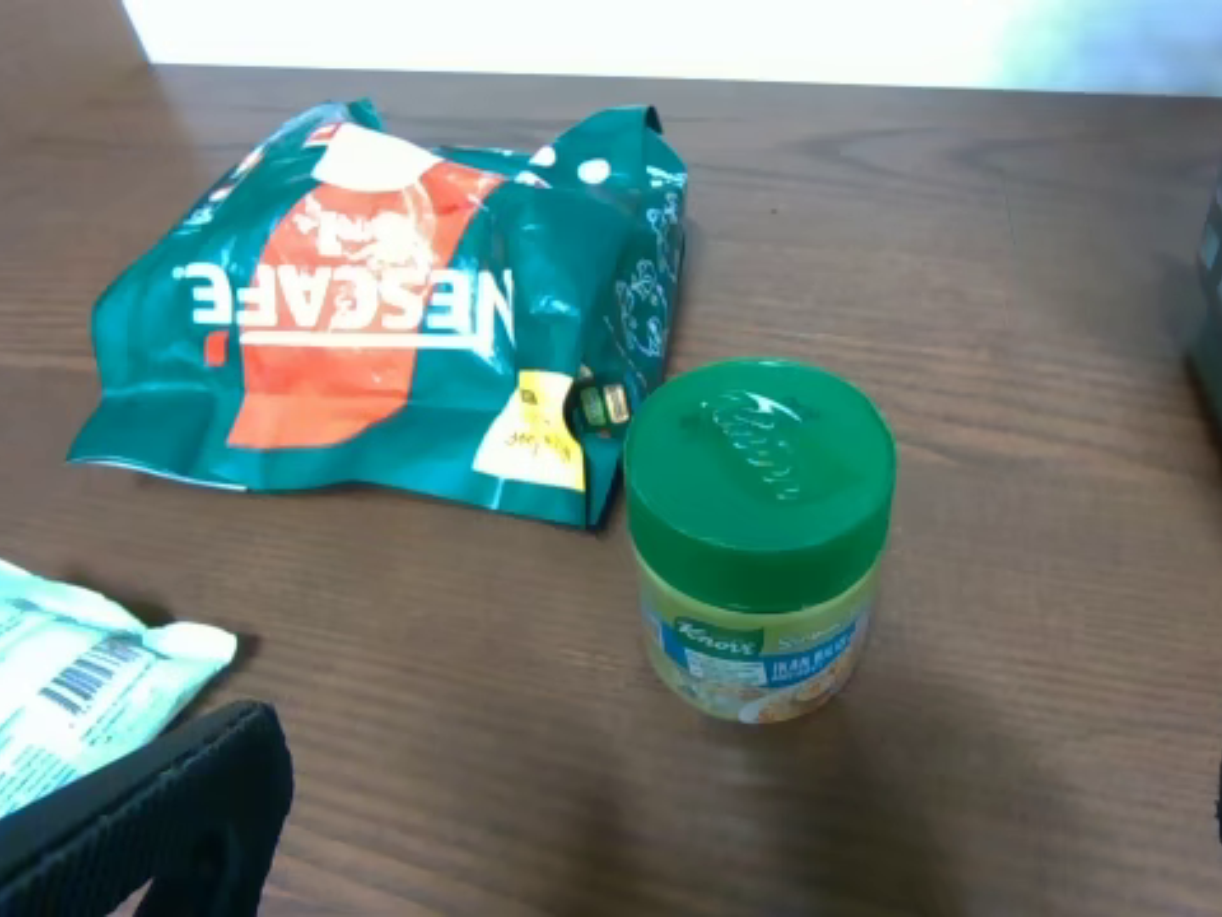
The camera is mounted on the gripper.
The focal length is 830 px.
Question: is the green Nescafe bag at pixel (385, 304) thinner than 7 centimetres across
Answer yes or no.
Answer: no

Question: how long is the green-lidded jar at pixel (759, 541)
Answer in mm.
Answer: Looks like 99 millimetres.

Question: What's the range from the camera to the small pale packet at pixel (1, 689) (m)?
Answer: 0.213 metres from the camera.

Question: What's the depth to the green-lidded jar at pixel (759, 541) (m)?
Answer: About 0.181 metres from the camera.

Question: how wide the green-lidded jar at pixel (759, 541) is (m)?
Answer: Somewhere near 0.060 metres.

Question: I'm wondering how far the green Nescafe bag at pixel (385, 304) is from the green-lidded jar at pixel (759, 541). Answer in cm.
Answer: Looks like 17.9 centimetres.

